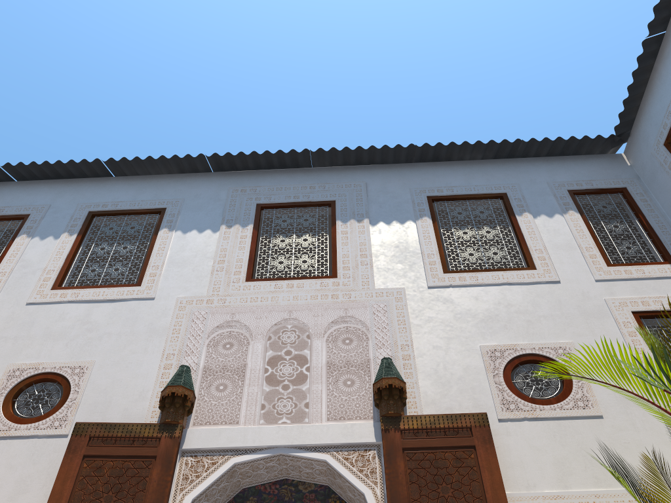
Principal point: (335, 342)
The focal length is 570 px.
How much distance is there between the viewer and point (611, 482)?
9.39 ft

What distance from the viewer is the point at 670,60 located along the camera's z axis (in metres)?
4.23

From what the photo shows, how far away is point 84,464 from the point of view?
9.67ft

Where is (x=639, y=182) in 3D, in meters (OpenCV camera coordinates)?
(2.48, -1.30, 4.67)

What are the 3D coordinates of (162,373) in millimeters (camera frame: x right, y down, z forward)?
(-1045, 191, 3474)

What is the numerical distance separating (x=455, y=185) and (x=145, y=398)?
9.89ft

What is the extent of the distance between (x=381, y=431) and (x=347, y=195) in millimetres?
2366

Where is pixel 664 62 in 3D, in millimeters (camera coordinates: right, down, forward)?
(2467, -2100, 4309)

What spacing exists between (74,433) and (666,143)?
179 inches

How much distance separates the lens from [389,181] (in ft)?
15.9

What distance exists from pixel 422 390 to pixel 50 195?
3.69m

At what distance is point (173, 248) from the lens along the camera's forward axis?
434 cm

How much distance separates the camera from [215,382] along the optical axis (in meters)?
3.41

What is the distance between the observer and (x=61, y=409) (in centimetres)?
332

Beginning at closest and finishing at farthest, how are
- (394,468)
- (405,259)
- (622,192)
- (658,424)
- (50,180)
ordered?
(394,468) < (658,424) < (405,259) < (622,192) < (50,180)

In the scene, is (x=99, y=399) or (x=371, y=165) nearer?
(x=99, y=399)

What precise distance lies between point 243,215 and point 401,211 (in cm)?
126

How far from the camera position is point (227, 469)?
300 centimetres

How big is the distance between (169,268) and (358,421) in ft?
6.35

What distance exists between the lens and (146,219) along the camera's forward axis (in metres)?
4.65

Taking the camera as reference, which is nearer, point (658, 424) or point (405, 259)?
point (658, 424)

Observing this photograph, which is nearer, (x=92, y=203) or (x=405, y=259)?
(x=405, y=259)

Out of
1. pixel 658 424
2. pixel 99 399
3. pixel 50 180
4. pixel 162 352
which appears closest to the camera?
pixel 658 424
